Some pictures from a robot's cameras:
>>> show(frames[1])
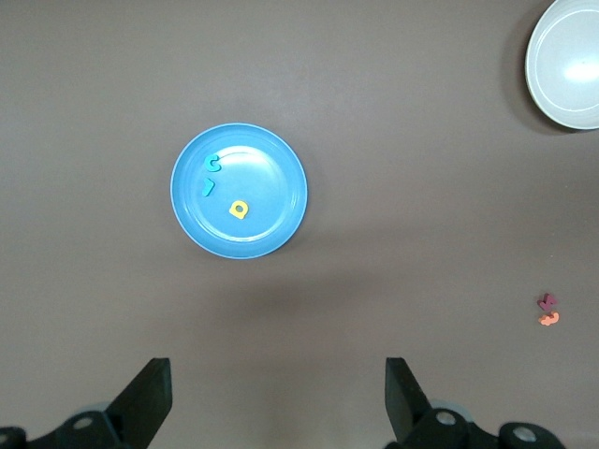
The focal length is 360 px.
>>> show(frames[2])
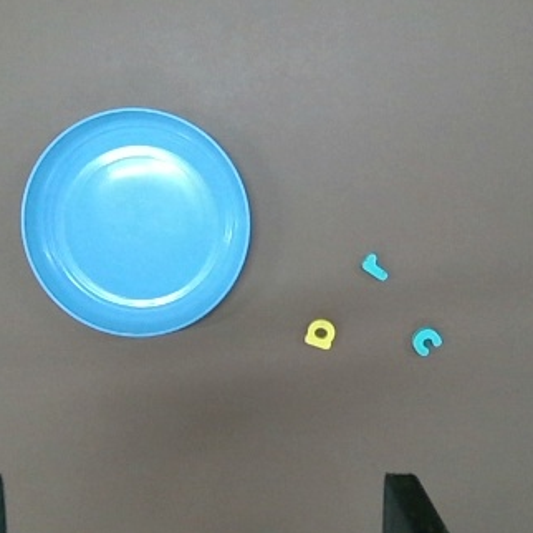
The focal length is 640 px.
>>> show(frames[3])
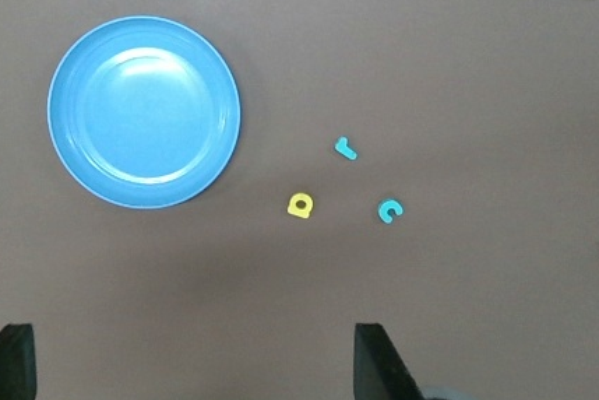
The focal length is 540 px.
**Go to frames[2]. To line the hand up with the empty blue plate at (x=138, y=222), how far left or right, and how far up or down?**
left by 0.078 meters; up by 0.047 meters

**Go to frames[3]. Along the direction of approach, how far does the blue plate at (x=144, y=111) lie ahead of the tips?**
~0.414 meters

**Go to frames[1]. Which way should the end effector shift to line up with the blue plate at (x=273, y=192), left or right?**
left

